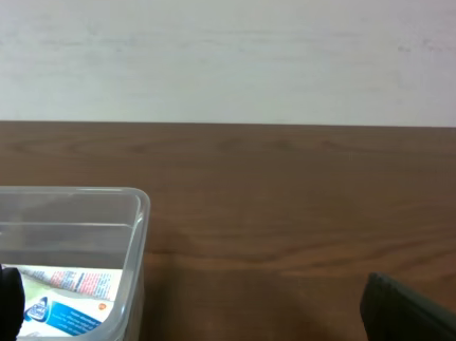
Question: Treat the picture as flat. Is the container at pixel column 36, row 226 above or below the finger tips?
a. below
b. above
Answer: b

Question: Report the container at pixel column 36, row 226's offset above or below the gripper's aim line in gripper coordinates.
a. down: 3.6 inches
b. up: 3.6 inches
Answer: a

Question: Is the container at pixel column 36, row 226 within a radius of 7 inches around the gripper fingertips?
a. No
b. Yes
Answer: a

